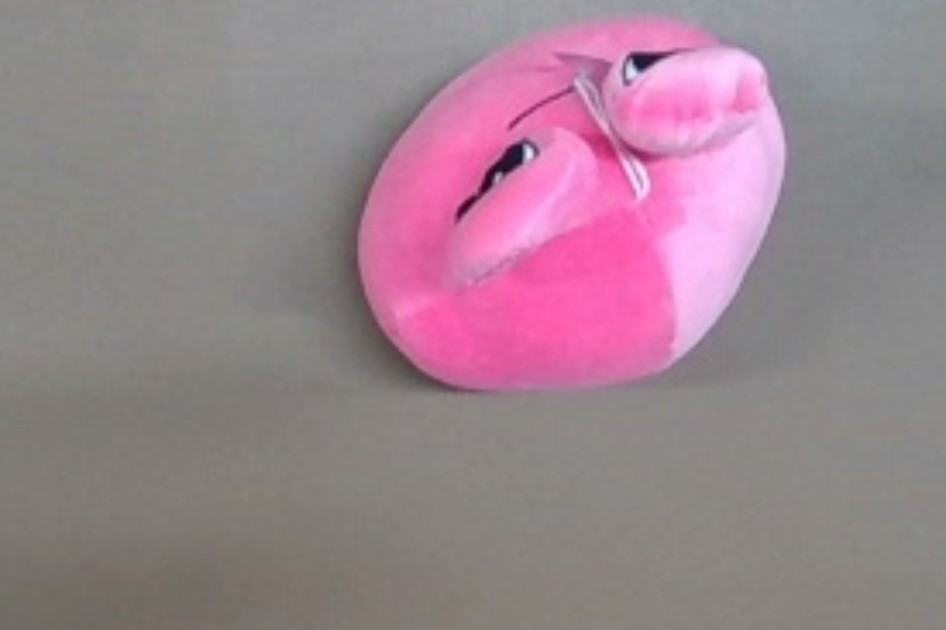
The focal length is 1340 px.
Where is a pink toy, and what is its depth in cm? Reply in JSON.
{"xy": [576, 208], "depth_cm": 51.1}
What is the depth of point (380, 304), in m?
0.60
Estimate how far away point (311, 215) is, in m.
0.65
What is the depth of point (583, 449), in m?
0.67
